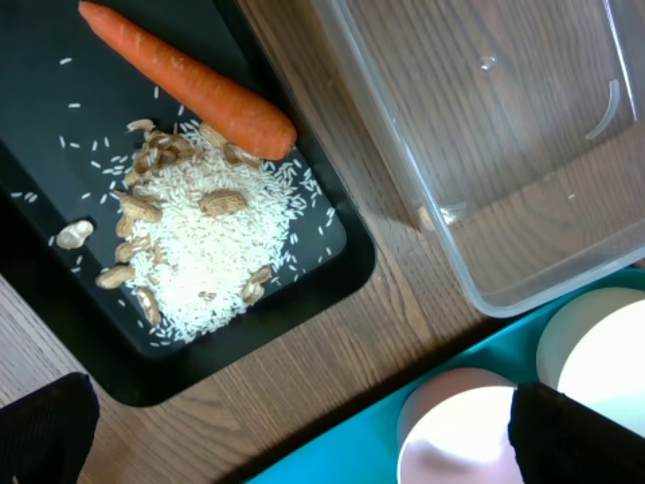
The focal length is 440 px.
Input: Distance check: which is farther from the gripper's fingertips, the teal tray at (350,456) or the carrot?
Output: The teal tray
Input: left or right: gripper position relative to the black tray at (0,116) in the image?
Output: Right
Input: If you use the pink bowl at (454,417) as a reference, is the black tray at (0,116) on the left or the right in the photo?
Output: Left
